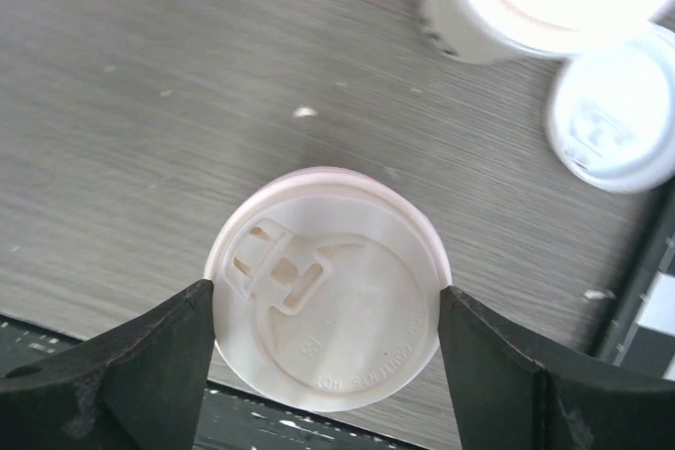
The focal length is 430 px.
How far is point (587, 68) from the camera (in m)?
0.246
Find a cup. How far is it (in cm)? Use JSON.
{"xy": [479, 30], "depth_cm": 15.7}
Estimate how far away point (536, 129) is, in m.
0.264
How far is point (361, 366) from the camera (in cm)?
14.6
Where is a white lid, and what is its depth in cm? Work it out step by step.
Position in the image: (328, 265)
Edges: (300, 407), (350, 171)
Apparent size = √((350 − 300)² + (407 − 171)²) = 241 px
True size ≈ 8.3 cm
Distance = focal length × true size ÷ apparent size = 430 × 8.3 ÷ 241 = 14.8 cm
